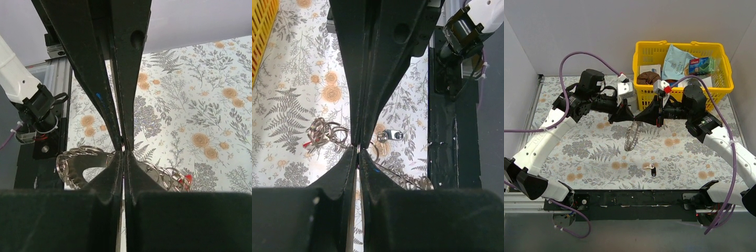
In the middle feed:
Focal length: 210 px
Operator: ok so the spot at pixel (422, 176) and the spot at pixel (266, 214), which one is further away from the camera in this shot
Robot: The spot at pixel (422, 176).
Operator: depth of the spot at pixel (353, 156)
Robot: Approximately 120 mm.
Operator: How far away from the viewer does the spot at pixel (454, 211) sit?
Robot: Approximately 32 mm.
